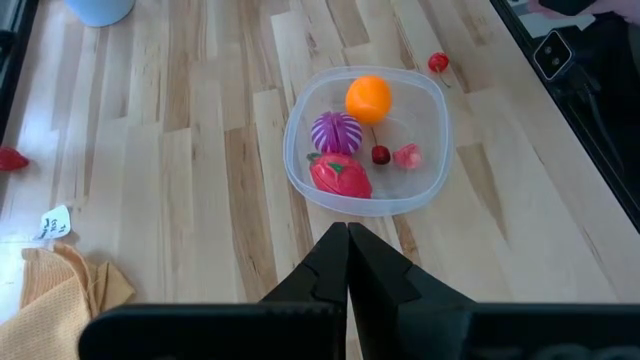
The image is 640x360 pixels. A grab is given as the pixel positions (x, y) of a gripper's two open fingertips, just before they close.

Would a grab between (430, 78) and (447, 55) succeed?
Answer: Yes

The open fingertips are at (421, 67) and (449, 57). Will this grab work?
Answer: Yes

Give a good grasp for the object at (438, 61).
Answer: [[425, 49], [446, 82]]

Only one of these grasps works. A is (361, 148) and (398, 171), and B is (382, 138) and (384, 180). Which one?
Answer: B

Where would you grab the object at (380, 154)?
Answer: [[380, 174], [382, 143]]

